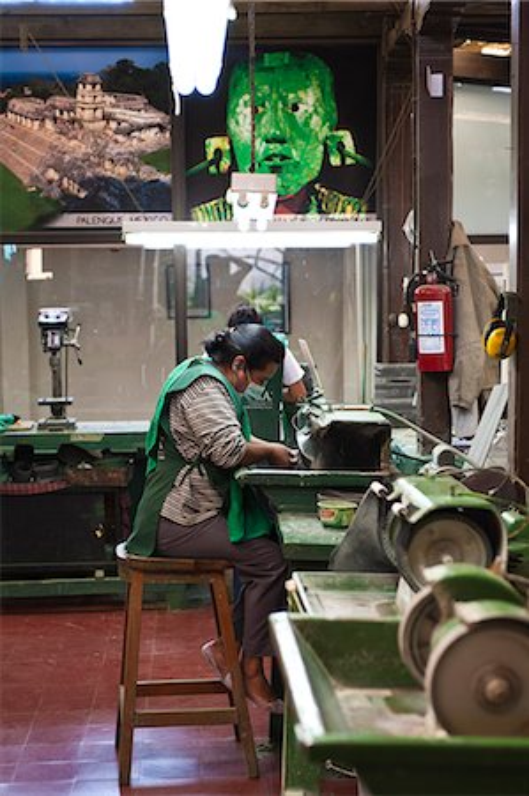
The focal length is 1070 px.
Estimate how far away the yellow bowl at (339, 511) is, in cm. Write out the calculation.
Edge pixels: (316, 506), (357, 506)
Real size ≈ 12.0 cm
Size in pixels = 357 - 316 = 41 px
Distance = focal length · real size / size in pixels = 1070 · 12.0 / 41 = 313.2 cm
